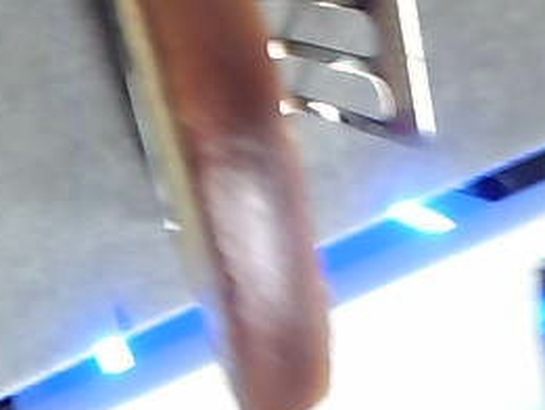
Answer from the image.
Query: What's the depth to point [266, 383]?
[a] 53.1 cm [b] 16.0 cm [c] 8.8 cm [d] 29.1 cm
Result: b
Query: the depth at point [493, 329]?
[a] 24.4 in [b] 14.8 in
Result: b
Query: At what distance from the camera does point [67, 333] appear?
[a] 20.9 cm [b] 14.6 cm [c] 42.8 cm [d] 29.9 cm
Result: d
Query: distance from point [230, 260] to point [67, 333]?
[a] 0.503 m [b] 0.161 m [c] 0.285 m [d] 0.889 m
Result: b
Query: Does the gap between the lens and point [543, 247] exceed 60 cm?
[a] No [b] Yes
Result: a
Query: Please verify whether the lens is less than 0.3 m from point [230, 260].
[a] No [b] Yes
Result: b
